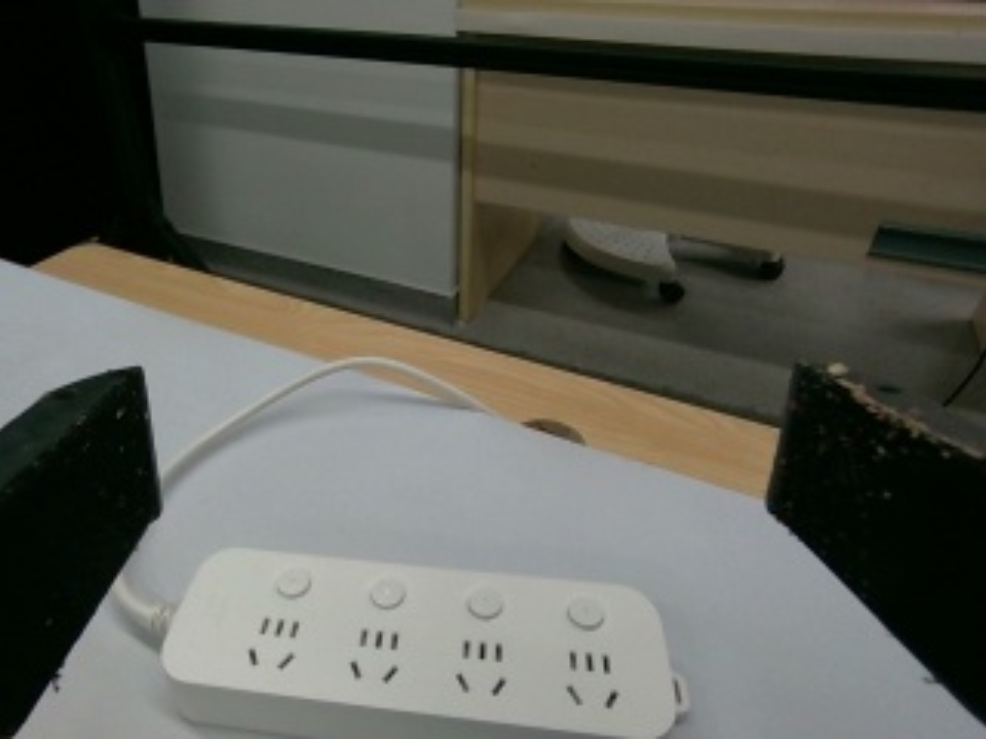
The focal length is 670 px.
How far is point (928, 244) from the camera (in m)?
1.212
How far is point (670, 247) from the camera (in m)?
2.083
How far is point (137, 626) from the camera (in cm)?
31.8
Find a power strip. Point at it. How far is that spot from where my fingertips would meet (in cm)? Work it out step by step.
Where the fingertips would meet: at (458, 407), depth: about 11.2 cm
Power strip: at (321, 648), depth: about 27.2 cm
Forward = object depth - fingertip depth = 27.2 - 11.2 = 16.0 cm
Right of the fingertips: about -4.3 cm
Down from the fingertips: about 10.7 cm
Total distance = sqrt(forward^2 + right^2 + down^2) = sqrt(16.0^2 + (-4.3)^2 + 10.7^2) = 19.7 cm
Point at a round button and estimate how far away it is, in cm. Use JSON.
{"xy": [485, 598], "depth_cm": 28.7}
